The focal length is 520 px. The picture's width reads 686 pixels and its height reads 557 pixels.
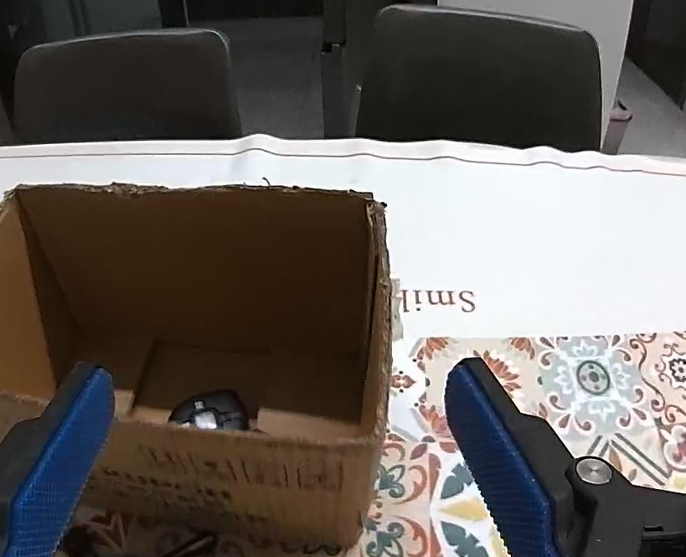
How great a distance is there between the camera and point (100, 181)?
21.44 inches

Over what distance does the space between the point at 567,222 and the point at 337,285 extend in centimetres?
30.3

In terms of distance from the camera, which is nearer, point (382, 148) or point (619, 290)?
point (619, 290)

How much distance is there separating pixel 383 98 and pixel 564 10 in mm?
859

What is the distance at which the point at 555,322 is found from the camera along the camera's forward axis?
15.96 inches

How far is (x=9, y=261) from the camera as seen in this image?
0.274 meters

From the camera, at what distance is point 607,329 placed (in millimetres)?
397

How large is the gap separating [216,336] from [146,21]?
1381mm

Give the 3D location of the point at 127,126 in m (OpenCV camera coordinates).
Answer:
(-0.297, -0.210, 0.651)

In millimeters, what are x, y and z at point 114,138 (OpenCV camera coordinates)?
(-321, -195, 659)

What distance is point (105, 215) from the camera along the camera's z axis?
287mm

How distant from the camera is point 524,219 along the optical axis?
19.75 inches

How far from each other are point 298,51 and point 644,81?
215.0cm

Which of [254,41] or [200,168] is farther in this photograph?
[254,41]

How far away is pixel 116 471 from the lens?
0.695ft

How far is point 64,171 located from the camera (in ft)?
1.852

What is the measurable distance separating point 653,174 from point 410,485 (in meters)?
0.507

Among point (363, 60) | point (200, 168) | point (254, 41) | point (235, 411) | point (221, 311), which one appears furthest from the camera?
point (254, 41)

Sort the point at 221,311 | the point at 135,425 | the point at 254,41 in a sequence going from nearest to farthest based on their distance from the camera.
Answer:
the point at 135,425 → the point at 221,311 → the point at 254,41

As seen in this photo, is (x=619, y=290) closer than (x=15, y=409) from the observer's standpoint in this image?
No

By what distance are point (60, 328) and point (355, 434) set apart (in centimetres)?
22.4

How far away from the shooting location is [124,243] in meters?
0.302

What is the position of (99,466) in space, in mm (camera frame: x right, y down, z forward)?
(-110, 91, 211)
